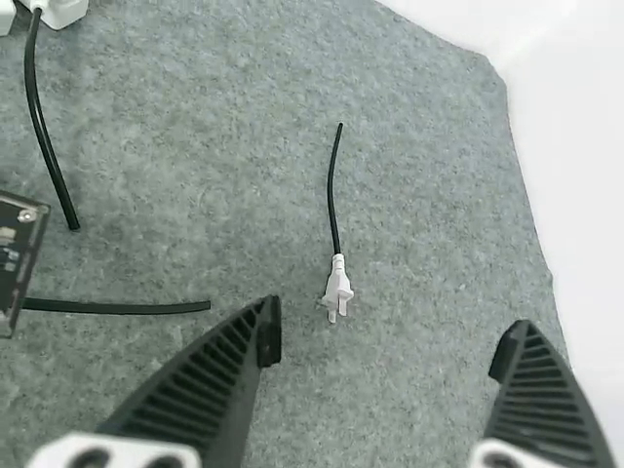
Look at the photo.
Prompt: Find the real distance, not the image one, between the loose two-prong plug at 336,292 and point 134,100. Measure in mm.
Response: About 189 mm.

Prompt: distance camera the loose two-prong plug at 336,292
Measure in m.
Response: Its depth is about 0.316 m.

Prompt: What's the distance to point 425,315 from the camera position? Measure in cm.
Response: That's 37.1 cm.

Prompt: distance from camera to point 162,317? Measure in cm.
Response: I'd estimate 25.6 cm.

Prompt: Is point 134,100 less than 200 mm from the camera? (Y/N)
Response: N

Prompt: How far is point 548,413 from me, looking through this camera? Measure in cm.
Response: Maybe 8.6 cm.

